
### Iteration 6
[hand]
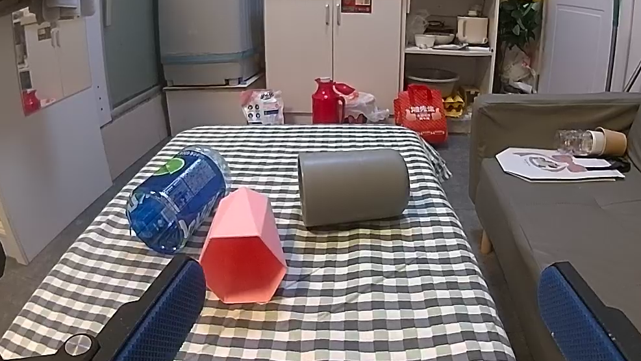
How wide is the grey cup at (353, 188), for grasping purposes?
Best guess: 0.070m.
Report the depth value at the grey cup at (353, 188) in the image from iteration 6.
0.360m, roughly.

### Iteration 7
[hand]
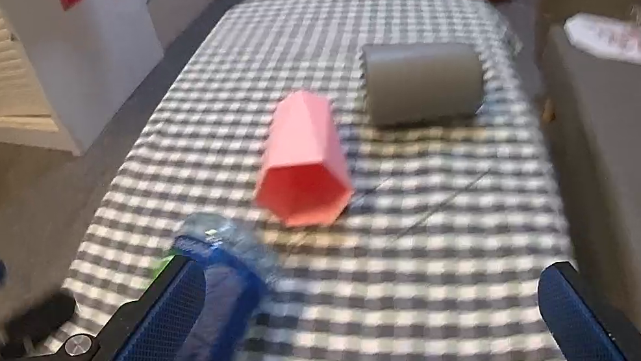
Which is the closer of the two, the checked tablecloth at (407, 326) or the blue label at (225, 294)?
The blue label is nearer.
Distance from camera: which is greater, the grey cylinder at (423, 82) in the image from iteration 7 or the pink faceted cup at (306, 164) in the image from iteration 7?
The grey cylinder is farther.
